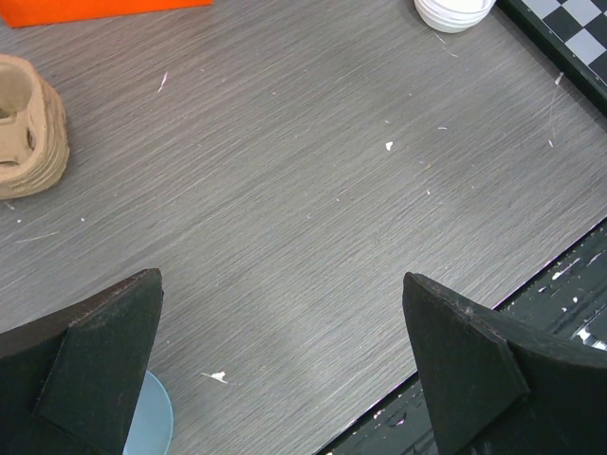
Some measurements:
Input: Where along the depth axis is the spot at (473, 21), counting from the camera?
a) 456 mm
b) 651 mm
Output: a
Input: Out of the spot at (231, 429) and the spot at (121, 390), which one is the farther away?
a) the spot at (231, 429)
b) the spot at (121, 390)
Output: a
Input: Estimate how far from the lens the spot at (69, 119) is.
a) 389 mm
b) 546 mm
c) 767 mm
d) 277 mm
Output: a
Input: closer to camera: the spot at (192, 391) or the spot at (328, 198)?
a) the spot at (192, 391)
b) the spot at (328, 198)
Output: a
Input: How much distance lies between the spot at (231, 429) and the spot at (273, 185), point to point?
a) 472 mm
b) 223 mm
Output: b
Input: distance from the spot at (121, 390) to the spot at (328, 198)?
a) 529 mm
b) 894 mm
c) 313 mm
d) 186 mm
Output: c
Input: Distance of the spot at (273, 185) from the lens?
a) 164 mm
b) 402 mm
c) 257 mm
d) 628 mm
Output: b
